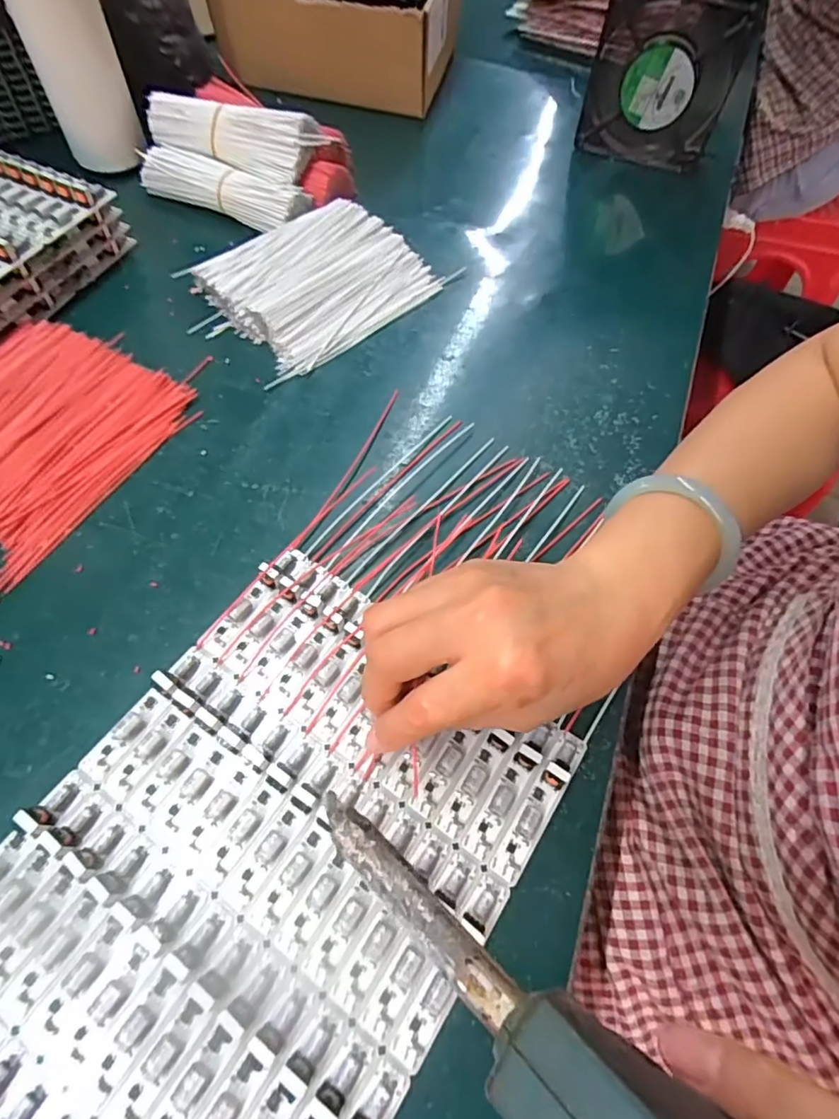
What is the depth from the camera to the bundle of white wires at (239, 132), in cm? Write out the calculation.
Edges: (147, 116), (331, 142)
Physical size across the view ~ 15.3 cm
Apparent size = sqrt((331 - 147)**2 + (142 - 116)**2) = 186 px
Focal length ~ 550 px
Distance from the camera = focal length * physical size / apparent size = 550 * 15.3 / 186 = 45.2 cm
